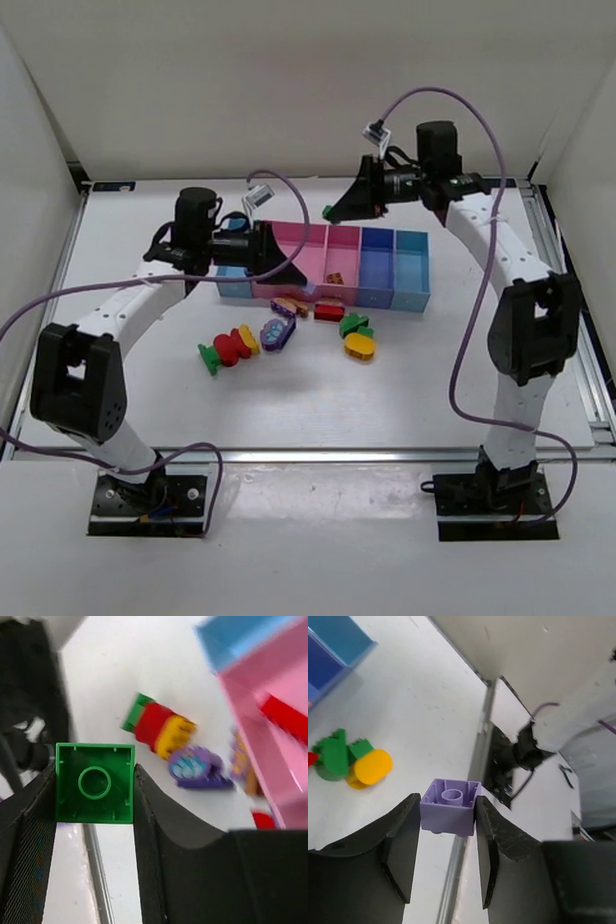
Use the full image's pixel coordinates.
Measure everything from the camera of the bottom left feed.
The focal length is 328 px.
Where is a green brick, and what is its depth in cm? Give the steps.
Pixel: (94, 789)
Edges: (93, 823), (95, 743)
Size in pixels = sqrt((95 - 93)^2 + (823 - 743)^2) = 80 px
True size ≈ 3.2 cm
Distance = focal length * true size / size in pixels = 328 * 3.2 / 80 = 13.1 cm
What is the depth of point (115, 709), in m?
0.599
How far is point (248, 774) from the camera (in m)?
0.346
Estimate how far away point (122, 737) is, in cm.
56.4
